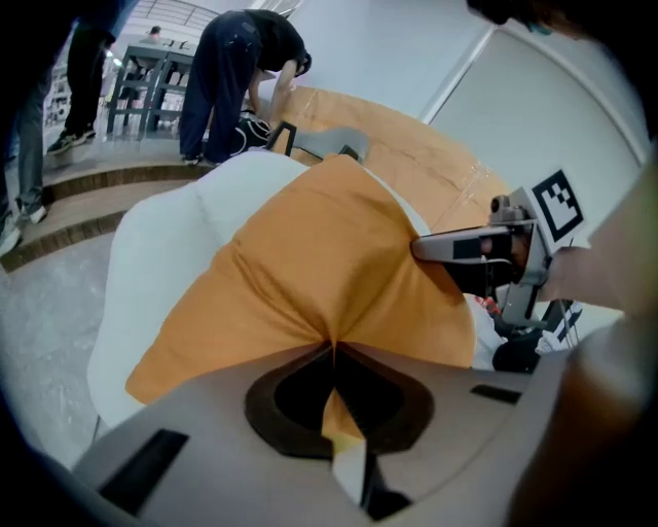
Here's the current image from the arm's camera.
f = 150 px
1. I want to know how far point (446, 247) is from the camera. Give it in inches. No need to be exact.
5 in.
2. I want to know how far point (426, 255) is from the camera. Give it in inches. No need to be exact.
6 in.
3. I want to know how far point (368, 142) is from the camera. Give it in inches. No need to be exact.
29 in.
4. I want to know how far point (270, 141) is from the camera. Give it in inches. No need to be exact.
28 in.
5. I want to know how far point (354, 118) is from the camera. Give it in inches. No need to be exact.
30 in.
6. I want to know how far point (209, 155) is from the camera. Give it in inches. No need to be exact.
30 in.
